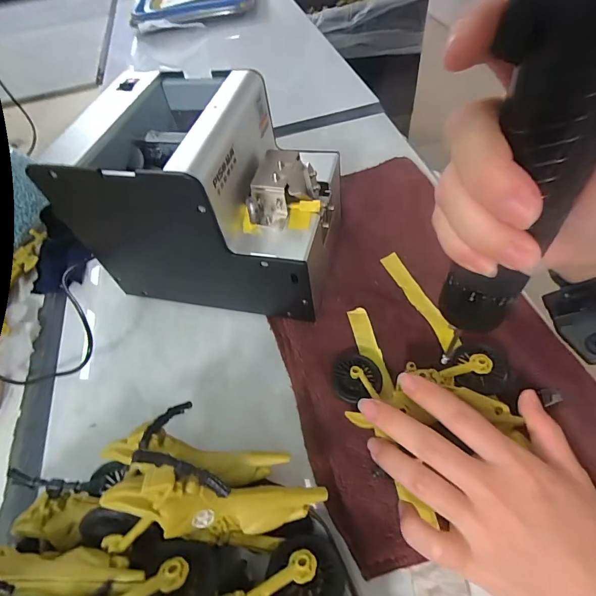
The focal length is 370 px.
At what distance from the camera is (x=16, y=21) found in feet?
2.81

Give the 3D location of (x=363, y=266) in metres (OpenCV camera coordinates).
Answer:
(0.060, -0.028, 0.338)

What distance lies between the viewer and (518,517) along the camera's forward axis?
184mm

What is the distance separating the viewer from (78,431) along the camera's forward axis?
11.12 inches

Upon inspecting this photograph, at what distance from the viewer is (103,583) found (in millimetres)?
168

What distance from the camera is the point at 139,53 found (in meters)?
0.69

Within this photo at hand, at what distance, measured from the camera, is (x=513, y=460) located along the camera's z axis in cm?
19.7

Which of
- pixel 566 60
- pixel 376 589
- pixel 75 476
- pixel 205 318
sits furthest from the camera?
pixel 205 318

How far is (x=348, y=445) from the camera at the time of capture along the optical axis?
24.8cm

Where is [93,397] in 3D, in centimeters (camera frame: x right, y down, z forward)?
(-16.2, 7.9, 29.6)

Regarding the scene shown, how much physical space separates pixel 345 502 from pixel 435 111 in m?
1.72

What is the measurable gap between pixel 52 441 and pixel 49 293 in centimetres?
15.6

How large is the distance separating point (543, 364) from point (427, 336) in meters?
0.08

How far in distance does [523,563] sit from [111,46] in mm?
978

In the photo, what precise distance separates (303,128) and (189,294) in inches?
11.49

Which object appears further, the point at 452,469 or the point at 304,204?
the point at 304,204

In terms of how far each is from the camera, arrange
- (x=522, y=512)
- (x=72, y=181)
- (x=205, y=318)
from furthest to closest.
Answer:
(x=205, y=318)
(x=72, y=181)
(x=522, y=512)

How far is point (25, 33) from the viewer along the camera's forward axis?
826mm

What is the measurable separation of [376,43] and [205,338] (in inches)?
42.24

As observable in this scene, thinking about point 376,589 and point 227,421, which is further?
point 227,421

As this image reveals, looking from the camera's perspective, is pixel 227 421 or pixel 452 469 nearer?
pixel 452 469

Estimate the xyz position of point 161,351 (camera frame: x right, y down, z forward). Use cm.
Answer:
(-11.4, 4.4, 31.1)

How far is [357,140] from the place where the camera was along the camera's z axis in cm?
46.7
